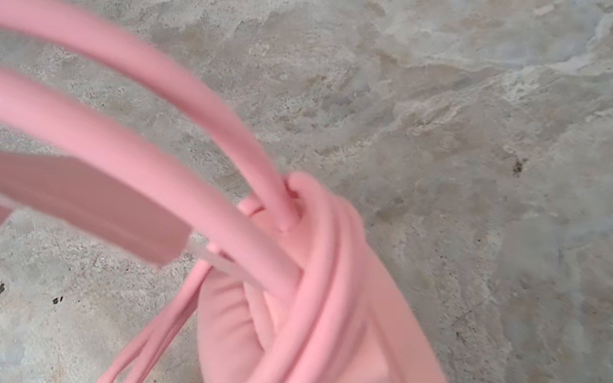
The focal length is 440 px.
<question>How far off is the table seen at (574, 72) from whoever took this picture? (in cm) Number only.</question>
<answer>27.5</answer>
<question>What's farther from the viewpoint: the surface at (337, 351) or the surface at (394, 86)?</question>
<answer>surface at (394, 86)</answer>
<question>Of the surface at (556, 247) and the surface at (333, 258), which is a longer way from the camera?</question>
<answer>surface at (556, 247)</answer>
